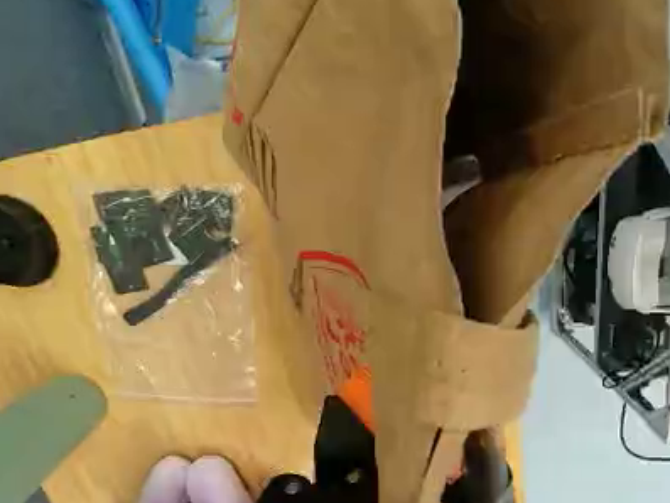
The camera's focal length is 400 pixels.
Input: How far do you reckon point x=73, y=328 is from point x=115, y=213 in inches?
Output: Around 5.6 in
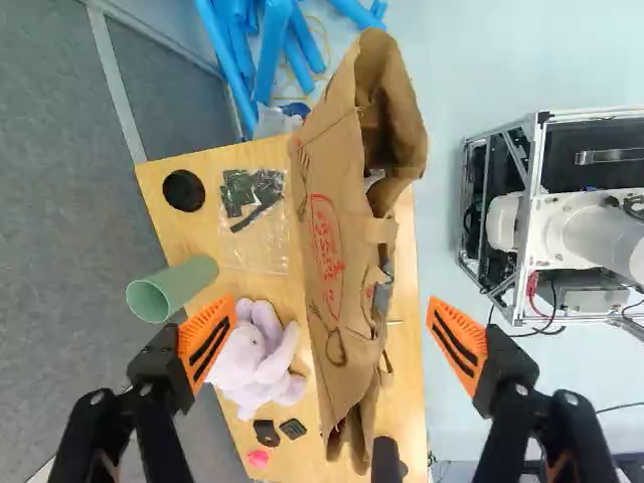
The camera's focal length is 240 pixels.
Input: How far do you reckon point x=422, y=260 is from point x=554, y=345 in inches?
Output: Around 33.0 in
